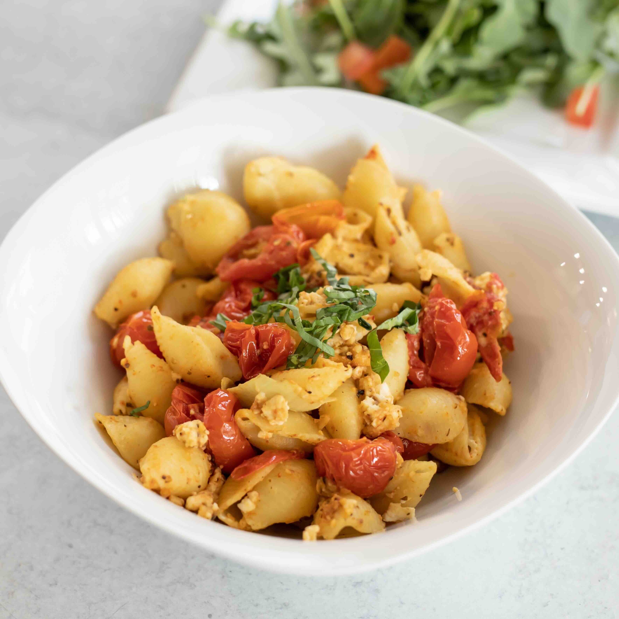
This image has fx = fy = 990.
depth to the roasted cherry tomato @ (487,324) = 32 cm
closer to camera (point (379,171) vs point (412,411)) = Point (412,411)
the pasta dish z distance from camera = 30 cm
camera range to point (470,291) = 32 cm
